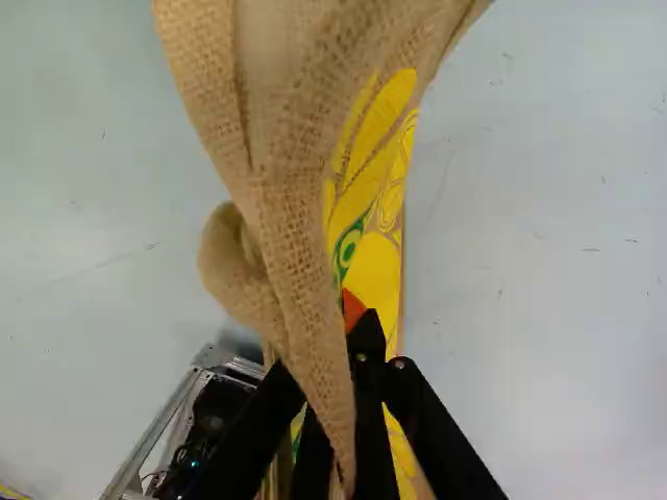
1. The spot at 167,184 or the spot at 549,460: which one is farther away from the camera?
The spot at 549,460
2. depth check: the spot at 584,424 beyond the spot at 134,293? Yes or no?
Yes
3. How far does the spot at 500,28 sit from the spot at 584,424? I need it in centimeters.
98.0 cm
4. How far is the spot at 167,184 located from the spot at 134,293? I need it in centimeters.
25.9 cm
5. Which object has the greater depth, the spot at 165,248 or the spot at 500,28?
The spot at 165,248
